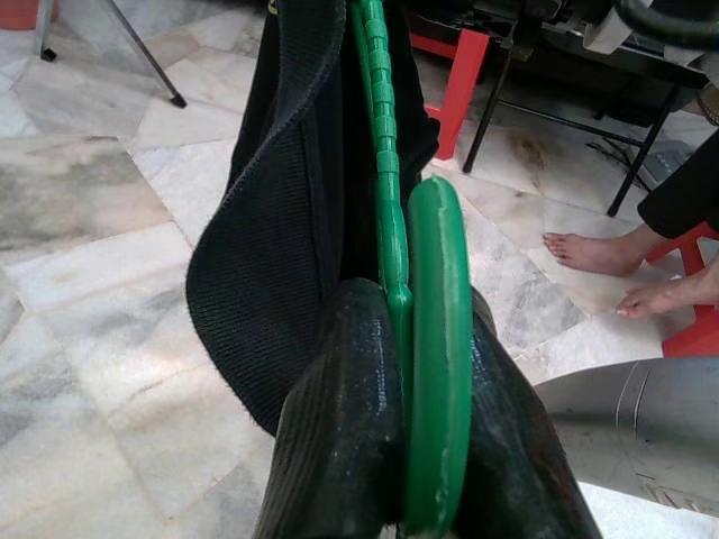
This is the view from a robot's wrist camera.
<question>Taking the point at (227, 286) as the reference, how far behind it is the point at (20, 91) in depth, in m? Answer in a sentence.</question>
<answer>Seen from the camera, the point at (20, 91) lies further off than the point at (227, 286) by about 1.004 meters.</answer>
<question>Can you tell how far the point at (85, 277) is from the camera, in m? Answer in a sentence.</question>
<answer>Relative to the camera, the point at (85, 277) sits at a depth of 0.879 meters.</answer>
<question>Looking at this photo, what's the depth of the point at (112, 318), in m? Answer in a sentence.</question>
<answer>Judging by eye, the point at (112, 318) is 0.845 meters from the camera.</answer>
<question>What's the range from the camera to the point at (55, 217), in m? Answer in a sentence.</question>
<answer>Judging by eye, the point at (55, 217) is 0.937 meters from the camera.</answer>
<question>What distance is the point at (476, 219) from the camera at, in m? Answer in a sentence.</question>
<answer>Along the camera's viewing axis, the point at (476, 219) is 1.150 meters out.</answer>
